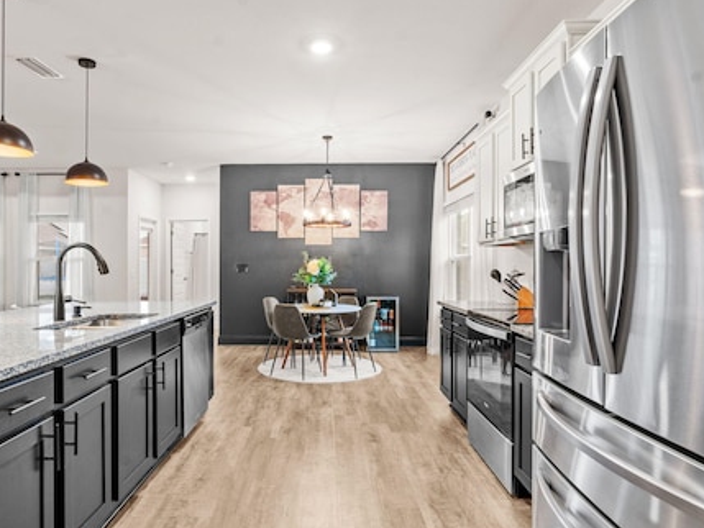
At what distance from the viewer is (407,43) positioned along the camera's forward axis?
360cm

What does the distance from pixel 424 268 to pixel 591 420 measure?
645 centimetres

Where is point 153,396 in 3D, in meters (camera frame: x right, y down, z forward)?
(-1.06, 0.70, 2.76)

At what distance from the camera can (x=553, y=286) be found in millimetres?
1648

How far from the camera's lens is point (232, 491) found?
8.95 ft

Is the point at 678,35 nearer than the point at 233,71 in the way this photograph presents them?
Yes

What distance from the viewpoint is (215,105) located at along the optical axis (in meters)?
4.84

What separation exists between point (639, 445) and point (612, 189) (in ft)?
1.71

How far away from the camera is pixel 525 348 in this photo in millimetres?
2611

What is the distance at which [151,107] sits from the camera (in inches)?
192

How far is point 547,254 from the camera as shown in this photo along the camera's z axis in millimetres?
1635

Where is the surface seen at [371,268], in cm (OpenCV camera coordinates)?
(27, 6, 770)

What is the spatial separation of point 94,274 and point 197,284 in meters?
2.32

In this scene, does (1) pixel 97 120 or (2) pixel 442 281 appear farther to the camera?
(2) pixel 442 281

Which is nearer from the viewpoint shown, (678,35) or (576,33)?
(678,35)

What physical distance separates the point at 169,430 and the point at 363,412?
1689 millimetres

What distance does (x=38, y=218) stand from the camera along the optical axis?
7862 mm

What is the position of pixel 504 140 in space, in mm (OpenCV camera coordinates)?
(1054, -864, 3790)

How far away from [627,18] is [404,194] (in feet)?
21.8

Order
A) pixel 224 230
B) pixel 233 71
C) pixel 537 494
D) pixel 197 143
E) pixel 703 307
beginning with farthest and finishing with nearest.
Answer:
pixel 224 230 > pixel 197 143 > pixel 233 71 > pixel 537 494 > pixel 703 307

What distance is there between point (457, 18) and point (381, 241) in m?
4.61

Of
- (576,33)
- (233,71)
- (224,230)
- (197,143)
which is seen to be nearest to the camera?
(576,33)

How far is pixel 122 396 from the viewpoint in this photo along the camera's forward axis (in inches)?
91.9
